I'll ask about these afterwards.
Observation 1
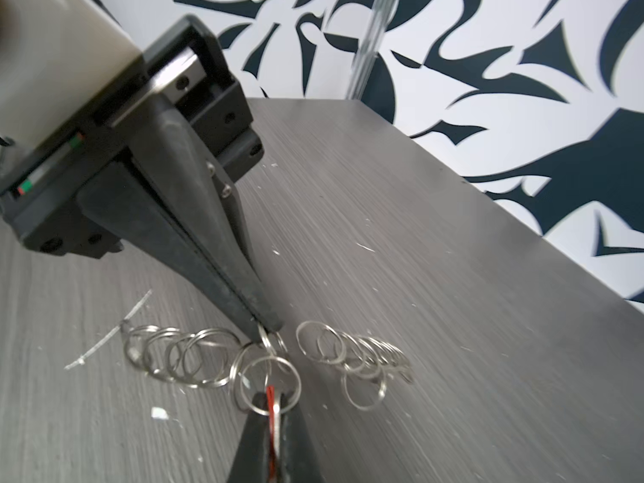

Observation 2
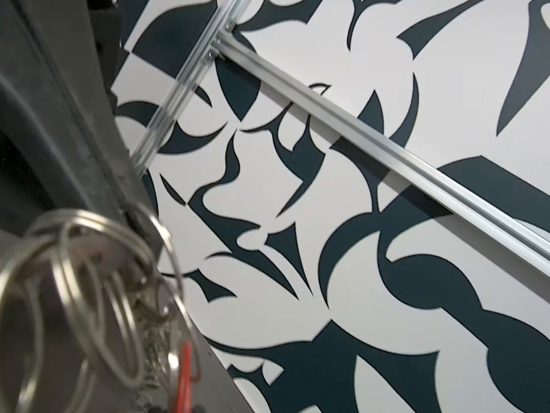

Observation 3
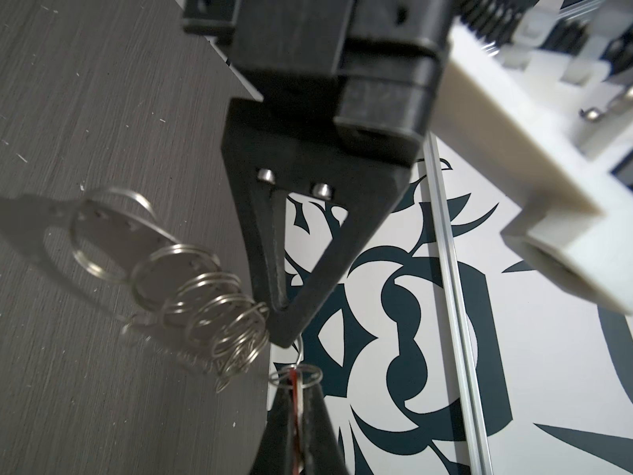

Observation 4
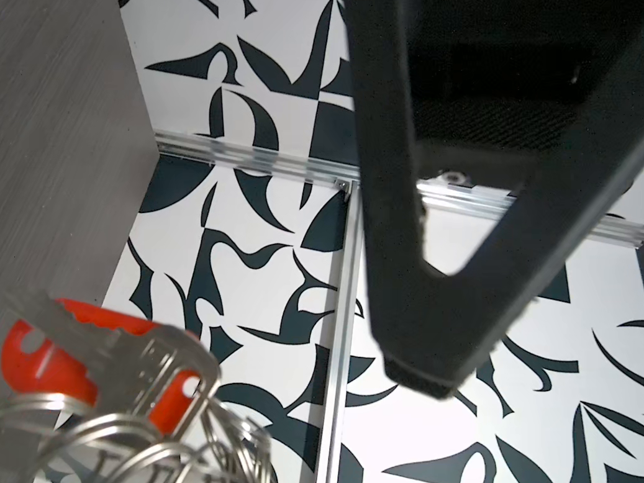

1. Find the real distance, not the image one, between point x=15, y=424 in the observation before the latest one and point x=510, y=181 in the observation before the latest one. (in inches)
Around 16.9 in, point to point.
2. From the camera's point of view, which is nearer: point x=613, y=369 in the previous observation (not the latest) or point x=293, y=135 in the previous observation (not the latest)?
Should be point x=293, y=135 in the previous observation (not the latest).
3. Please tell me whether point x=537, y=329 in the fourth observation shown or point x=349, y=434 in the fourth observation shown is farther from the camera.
Looks like point x=537, y=329 in the fourth observation shown.
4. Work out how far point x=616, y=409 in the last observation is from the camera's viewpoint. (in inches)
I'd say 28.7 in.
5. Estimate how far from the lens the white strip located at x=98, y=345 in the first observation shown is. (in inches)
About 7.5 in from the camera.
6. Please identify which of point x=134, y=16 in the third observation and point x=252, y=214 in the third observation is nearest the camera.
Point x=252, y=214 in the third observation is nearer.
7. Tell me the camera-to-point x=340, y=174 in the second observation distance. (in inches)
The depth is 25.9 in.
